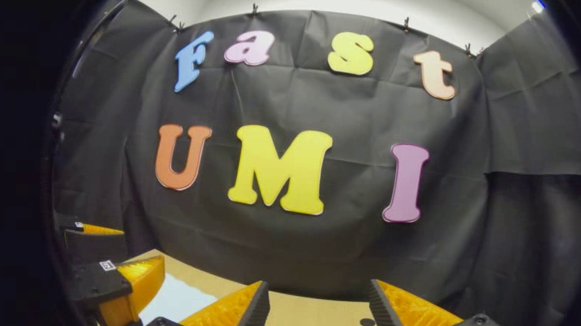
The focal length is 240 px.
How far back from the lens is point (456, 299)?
It's about 67.8 centimeters away.
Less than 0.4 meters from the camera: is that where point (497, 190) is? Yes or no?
No.
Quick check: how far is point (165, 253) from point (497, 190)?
I get 160.1 centimeters.
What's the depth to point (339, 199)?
The depth is 77.7 centimeters.
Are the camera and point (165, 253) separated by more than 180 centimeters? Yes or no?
No.
